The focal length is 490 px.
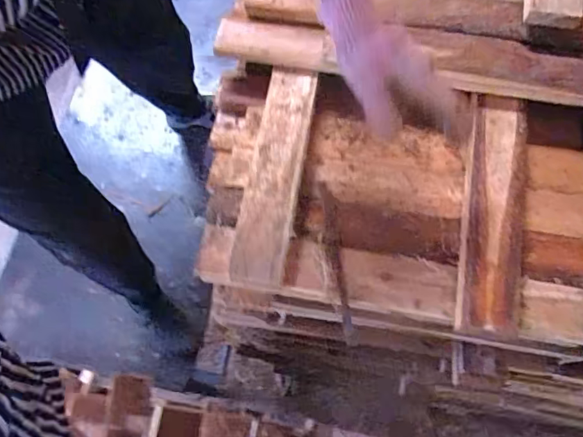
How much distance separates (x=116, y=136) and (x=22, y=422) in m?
1.05

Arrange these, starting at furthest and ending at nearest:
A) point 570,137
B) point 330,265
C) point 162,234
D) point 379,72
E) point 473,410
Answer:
point 473,410, point 162,234, point 570,137, point 330,265, point 379,72

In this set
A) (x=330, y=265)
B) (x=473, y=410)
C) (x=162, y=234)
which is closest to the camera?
(x=330, y=265)

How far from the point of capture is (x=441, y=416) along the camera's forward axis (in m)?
1.64

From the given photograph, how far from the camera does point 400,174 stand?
0.66 metres

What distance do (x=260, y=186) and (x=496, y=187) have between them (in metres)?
0.29

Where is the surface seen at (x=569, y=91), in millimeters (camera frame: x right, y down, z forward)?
(354, -162, 629)

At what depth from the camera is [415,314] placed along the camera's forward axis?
600 millimetres

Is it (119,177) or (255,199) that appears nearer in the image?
(255,199)

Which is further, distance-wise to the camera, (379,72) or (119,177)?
(119,177)

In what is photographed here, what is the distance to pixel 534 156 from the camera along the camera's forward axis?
25.89 inches

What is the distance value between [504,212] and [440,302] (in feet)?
0.43

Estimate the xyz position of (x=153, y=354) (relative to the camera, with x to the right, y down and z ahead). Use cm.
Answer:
(-28.5, 28.1, 101.9)

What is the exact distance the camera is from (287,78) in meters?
0.68

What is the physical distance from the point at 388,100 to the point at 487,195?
223mm

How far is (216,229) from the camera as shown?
2.101ft

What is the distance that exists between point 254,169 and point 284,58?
0.566ft

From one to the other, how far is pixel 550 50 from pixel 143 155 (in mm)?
942

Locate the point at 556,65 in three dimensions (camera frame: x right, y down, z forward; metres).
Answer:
(0.337, -0.194, 0.628)

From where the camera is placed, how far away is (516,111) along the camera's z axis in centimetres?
64.4

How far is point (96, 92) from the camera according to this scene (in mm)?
1298

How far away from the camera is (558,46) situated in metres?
0.65
